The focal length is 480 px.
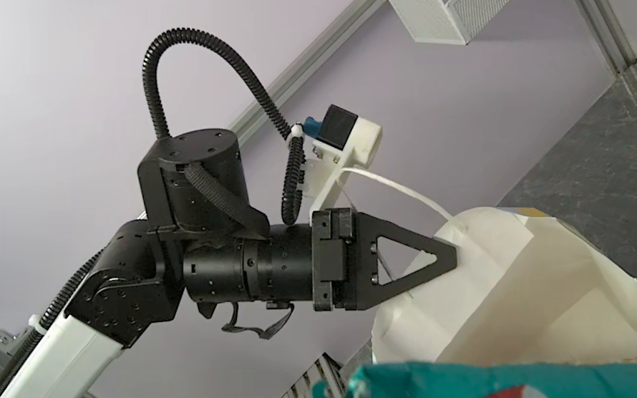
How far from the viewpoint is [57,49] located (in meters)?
0.632

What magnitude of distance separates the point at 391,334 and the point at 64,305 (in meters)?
0.265

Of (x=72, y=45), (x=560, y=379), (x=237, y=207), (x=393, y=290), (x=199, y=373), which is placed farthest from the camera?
(x=199, y=373)

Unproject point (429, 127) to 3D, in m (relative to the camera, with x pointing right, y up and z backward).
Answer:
(0.181, 0.108, -0.780)

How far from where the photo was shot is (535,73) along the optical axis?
2.640 ft

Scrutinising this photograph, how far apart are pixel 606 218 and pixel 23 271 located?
2.664 ft

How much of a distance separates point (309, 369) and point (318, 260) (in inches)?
22.69

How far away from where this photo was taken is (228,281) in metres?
0.354

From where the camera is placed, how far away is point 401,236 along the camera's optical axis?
1.164 feet

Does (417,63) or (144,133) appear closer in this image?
(144,133)

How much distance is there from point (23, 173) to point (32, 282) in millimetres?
151

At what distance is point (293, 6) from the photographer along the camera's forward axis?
0.686 meters

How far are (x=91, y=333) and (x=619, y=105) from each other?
2.610 ft

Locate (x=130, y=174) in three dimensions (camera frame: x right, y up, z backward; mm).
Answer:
(-269, 34, -694)

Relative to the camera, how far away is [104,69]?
0.651 metres

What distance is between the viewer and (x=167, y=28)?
0.655 meters

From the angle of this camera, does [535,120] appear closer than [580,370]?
No

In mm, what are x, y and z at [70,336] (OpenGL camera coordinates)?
(-188, -97, -369)

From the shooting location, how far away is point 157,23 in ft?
2.135

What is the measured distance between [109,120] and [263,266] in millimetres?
432

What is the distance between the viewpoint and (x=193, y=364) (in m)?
0.795

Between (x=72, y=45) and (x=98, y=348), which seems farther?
(x=72, y=45)

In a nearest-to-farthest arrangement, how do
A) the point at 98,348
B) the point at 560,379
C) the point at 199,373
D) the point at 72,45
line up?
1. the point at 560,379
2. the point at 98,348
3. the point at 72,45
4. the point at 199,373
